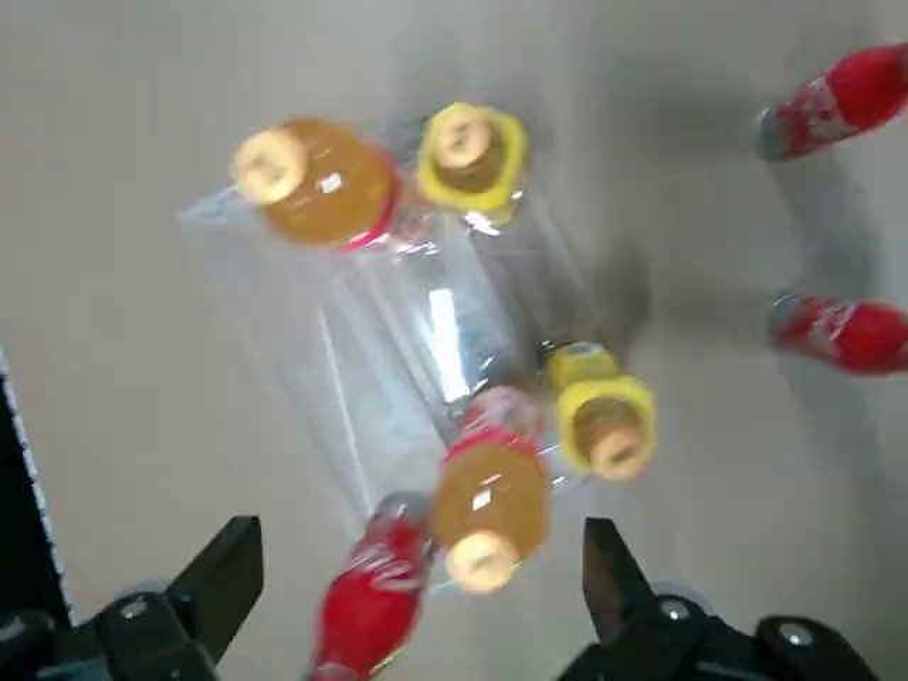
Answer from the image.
- lateral offset of the bottle at <859, 95> from the gripper fingers (m)? No need to be exact.
- Maybe 0.26 m right.
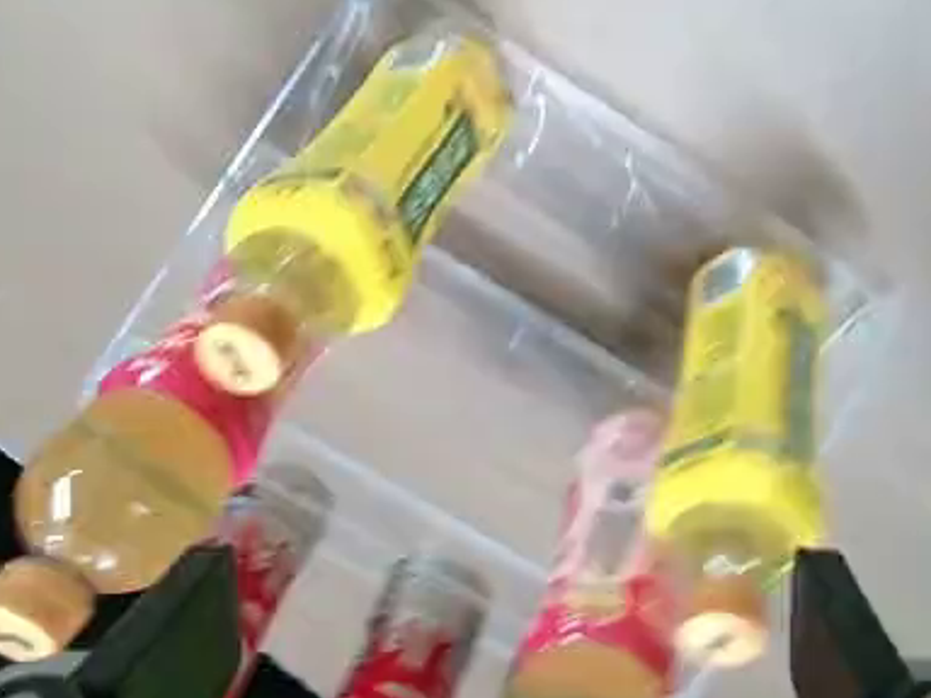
- lateral offset of the bottle at <738, 488> from the gripper fingers (m)? No need to be exact.
- Maybe 0.07 m right.
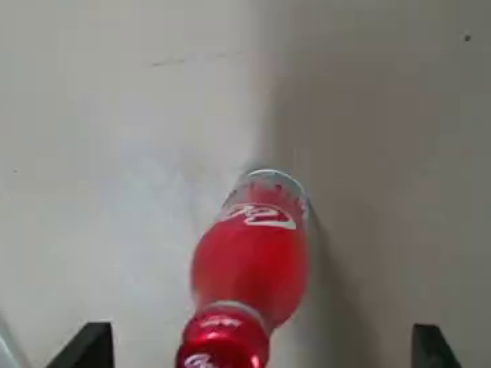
- lateral offset of the bottle at <251, 258> from the gripper fingers (m)? No need to be exact.
- Maybe 0.01 m left.
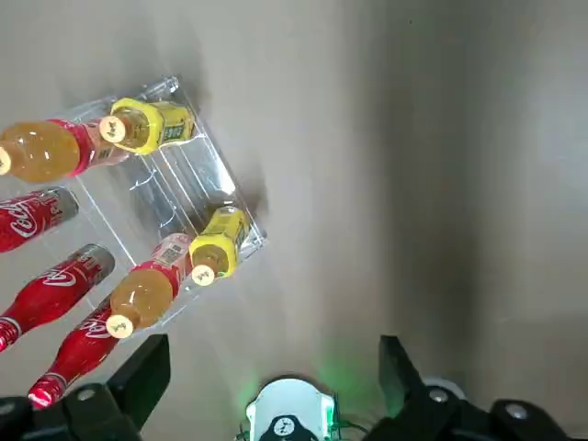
- lateral offset of the red cola bottle at <50, 294> from the gripper fingers (m)? No need to be exact.
- Maybe 0.27 m left.
